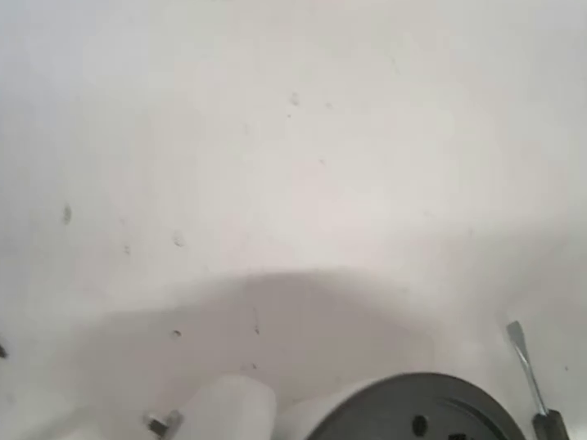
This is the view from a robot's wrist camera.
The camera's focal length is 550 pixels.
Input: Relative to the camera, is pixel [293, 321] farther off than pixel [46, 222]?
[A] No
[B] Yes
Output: [B]
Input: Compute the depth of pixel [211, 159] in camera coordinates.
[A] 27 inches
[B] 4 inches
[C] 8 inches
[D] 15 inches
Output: [C]
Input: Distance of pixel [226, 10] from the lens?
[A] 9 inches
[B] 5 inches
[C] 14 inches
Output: [A]
